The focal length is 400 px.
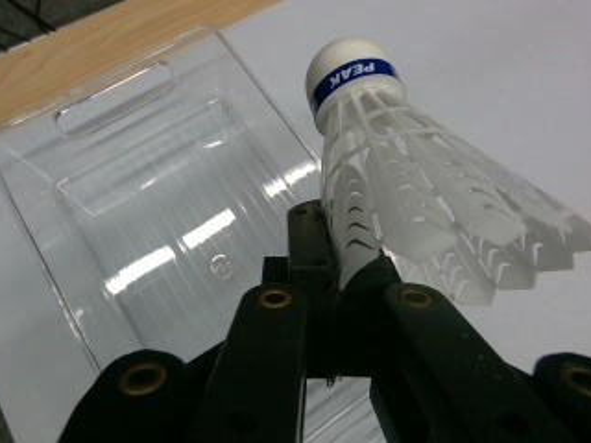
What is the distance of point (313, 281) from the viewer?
0.084 metres

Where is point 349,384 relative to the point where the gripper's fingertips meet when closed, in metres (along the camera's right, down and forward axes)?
(0.030, 0.101, 0.153)

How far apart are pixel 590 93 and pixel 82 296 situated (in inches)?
17.55

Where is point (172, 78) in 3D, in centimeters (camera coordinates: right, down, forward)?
(-10.3, -12.0, 33.3)

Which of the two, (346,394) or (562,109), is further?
(562,109)

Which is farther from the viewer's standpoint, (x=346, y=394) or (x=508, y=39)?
(x=508, y=39)

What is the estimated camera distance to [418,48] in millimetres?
360

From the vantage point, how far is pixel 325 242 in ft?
0.313

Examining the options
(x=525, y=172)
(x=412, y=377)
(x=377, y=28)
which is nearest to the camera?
(x=412, y=377)

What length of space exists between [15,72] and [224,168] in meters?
0.217

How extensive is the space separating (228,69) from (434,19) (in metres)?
0.197

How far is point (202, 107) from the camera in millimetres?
326

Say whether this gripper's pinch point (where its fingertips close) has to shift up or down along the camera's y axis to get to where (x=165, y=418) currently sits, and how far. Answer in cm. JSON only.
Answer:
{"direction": "down", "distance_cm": 1.8}

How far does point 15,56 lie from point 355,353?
417 millimetres

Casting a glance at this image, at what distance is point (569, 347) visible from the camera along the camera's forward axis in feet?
0.935

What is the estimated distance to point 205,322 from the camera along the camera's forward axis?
27.6 centimetres

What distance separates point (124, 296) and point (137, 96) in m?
0.163

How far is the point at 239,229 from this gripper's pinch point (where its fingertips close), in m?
0.190

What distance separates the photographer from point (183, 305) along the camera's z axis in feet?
0.913

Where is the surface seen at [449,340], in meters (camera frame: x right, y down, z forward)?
(0.024, 0.019, 0.064)

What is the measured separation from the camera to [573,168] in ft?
1.084

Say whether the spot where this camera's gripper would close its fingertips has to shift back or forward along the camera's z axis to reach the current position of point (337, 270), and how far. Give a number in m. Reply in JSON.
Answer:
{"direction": "back", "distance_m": 0.026}

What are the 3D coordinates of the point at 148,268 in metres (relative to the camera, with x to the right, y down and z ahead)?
(-0.105, 0.034, 0.284)

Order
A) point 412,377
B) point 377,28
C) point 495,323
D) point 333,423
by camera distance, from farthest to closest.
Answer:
point 377,28 > point 495,323 > point 333,423 > point 412,377

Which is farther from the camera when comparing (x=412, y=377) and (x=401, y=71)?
(x=401, y=71)

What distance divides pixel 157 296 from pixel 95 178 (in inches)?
4.15

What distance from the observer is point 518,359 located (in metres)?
0.280
